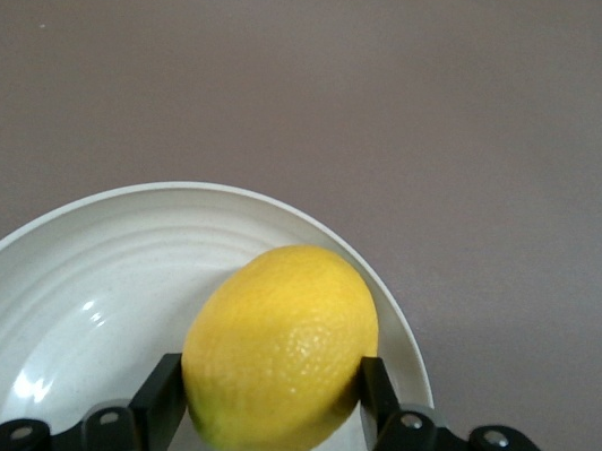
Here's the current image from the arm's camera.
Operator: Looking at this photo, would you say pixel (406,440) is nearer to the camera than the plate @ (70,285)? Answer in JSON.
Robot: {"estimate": true}
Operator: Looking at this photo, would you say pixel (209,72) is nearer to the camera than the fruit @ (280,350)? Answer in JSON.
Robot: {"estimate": false}
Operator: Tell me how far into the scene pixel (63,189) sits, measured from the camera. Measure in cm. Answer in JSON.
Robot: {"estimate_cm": 18.6}
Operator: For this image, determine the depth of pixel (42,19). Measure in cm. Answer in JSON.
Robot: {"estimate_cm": 20.5}
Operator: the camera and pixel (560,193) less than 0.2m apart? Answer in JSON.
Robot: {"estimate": false}
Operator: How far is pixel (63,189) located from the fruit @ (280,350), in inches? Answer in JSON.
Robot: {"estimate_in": 4.8}
